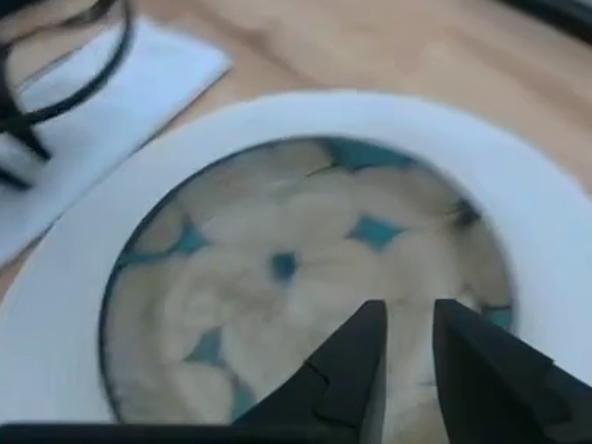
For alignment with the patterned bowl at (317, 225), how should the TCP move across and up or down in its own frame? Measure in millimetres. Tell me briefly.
Go 37 millimetres left and 46 millimetres down.

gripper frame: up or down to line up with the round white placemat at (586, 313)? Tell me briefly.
It's down in the gripper's frame.

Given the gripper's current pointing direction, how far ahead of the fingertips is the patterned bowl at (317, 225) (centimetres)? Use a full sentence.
Counting only the direction the gripper points, the patterned bowl at (317, 225) is ahead of the jaw tips by 19.2 centimetres.

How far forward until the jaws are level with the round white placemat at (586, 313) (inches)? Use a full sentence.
Along the tool axis, the round white placemat at (586, 313) sits beyond the tool tip by 5.8 inches.

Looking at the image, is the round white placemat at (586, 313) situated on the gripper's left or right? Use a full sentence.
The round white placemat at (586, 313) lies to the gripper's right.

